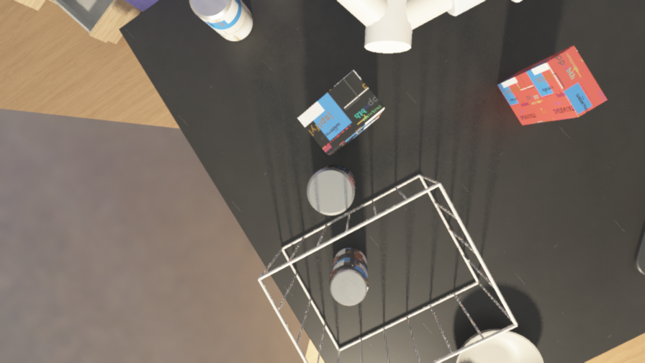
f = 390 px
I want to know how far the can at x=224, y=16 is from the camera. Roughly 0.582 metres.
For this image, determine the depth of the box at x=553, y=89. Roughly 0.508 metres.
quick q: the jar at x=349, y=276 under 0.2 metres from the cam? No.
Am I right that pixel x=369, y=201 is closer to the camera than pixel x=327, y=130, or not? No.
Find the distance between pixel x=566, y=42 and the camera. Roughly 0.643 metres.
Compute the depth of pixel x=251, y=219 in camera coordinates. Roughly 0.719 metres.
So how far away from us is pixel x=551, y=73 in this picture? Roughly 0.490 metres.
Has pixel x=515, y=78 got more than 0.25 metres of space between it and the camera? Yes.
